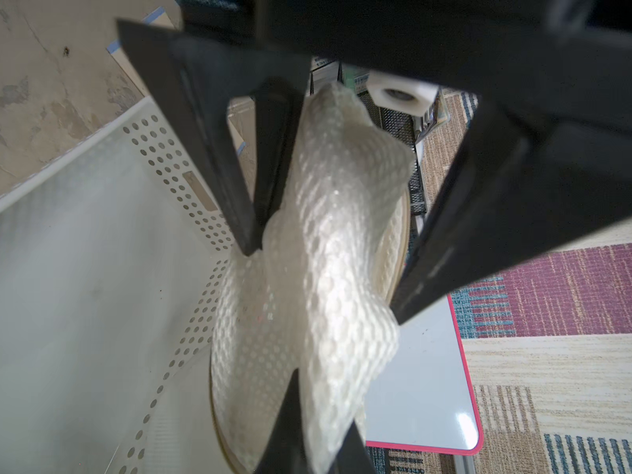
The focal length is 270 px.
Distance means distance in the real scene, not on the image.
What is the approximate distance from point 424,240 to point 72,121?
39.9 centimetres

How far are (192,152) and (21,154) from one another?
0.991 feet

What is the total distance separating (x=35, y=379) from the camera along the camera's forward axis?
9.49 inches

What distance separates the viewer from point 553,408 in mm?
454

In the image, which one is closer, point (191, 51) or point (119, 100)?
point (191, 51)

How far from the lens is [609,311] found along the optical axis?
44.3cm

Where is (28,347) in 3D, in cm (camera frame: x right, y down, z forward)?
(-26.0, 9.3, 24.0)

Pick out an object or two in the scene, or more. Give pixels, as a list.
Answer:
- bag [341,229]

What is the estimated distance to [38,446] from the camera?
23.7cm

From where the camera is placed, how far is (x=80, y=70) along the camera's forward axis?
0.315 metres

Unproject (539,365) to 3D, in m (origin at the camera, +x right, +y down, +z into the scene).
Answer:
(0.389, 0.208, 0.468)

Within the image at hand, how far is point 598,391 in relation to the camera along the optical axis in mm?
437

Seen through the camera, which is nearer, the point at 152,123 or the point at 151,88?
the point at 151,88

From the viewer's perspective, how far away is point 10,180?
0.801 feet

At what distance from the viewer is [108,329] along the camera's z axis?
0.995 feet

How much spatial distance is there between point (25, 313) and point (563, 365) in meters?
0.730

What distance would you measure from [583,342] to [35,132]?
0.799 m

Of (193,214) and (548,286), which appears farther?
(548,286)
